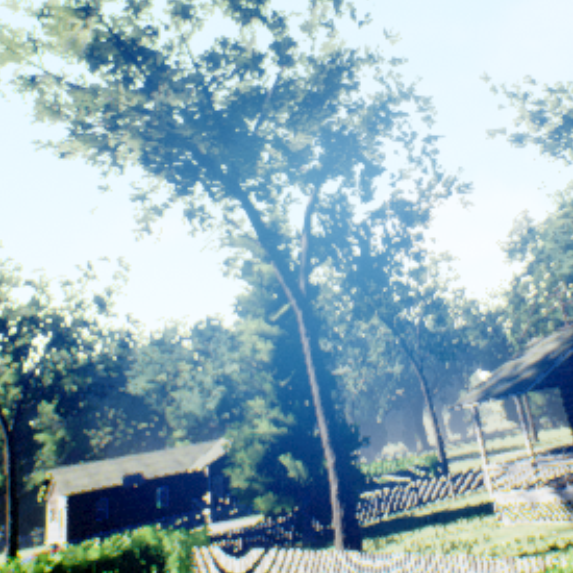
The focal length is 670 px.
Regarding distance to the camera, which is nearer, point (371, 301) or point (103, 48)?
point (103, 48)

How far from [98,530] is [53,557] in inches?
1342

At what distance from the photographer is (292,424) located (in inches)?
1346

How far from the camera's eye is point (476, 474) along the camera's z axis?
4064 centimetres

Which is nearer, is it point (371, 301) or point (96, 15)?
point (96, 15)

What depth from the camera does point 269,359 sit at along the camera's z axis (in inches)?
1377

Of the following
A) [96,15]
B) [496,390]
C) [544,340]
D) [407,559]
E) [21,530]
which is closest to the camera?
[407,559]

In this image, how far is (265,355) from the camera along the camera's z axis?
3467 centimetres

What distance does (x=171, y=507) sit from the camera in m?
65.5

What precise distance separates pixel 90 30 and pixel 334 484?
16.0 m

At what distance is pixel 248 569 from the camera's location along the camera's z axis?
24442mm

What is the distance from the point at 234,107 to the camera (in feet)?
63.5

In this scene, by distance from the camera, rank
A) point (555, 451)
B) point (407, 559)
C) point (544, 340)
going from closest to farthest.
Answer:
point (407, 559)
point (544, 340)
point (555, 451)

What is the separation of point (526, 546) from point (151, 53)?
66.9ft

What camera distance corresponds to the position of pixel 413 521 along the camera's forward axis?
3344cm

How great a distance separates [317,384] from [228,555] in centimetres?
743

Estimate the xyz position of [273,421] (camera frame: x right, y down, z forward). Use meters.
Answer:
(-0.25, 6.11, 34.67)

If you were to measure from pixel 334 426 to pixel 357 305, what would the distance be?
43.0m

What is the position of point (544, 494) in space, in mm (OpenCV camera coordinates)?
(9423, 7227, 24632)

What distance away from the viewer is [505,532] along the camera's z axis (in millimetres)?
24861

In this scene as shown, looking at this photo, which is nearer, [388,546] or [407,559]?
[407,559]

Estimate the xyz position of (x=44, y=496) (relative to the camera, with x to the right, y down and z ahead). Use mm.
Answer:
(-21595, 18392, 72005)

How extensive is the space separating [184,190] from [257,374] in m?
14.3
